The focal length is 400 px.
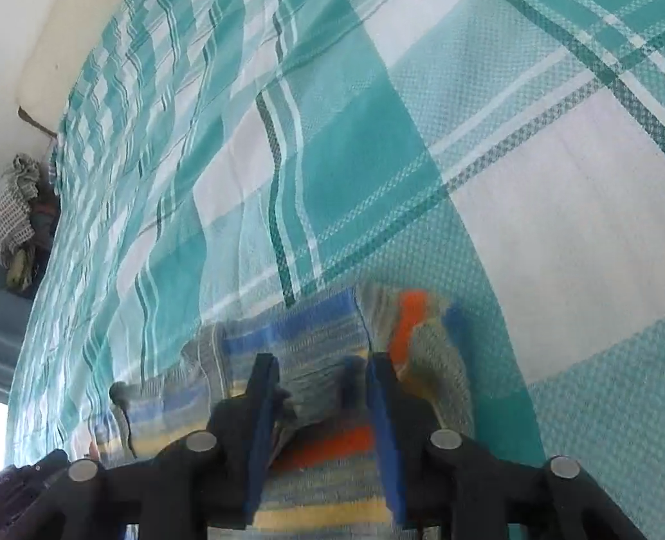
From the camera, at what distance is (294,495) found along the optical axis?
146 millimetres

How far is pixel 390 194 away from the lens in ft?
0.537

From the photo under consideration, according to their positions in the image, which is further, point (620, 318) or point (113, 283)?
point (113, 283)

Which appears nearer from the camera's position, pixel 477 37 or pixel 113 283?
pixel 477 37

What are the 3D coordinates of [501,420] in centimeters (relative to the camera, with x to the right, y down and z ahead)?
(5.1, 4.5, 10.5)

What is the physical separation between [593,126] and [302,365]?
0.143 meters

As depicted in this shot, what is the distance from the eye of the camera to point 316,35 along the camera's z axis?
0.270m

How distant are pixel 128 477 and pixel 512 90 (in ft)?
0.568

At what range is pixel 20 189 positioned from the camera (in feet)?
5.362

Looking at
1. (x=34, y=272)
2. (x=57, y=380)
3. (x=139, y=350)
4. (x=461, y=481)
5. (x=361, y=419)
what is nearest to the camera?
(x=461, y=481)

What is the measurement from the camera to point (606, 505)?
0.168 feet

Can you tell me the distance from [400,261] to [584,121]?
87 millimetres

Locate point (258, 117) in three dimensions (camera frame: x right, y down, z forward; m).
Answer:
(-0.054, -0.114, 0.276)

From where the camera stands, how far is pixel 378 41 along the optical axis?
0.680 ft

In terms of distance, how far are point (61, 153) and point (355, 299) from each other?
1.817 metres

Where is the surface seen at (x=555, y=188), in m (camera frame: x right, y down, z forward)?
(0.073, -0.026, 0.112)

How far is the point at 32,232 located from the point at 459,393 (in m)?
2.385

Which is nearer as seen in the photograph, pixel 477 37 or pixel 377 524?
pixel 377 524

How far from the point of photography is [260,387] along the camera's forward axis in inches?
4.02

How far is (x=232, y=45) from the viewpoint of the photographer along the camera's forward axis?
50.3 cm

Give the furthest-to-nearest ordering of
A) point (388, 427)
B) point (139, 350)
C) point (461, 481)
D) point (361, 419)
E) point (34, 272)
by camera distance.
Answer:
point (34, 272) → point (139, 350) → point (361, 419) → point (388, 427) → point (461, 481)

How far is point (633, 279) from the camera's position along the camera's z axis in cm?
8.8

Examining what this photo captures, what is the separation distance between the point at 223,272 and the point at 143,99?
2.792 ft
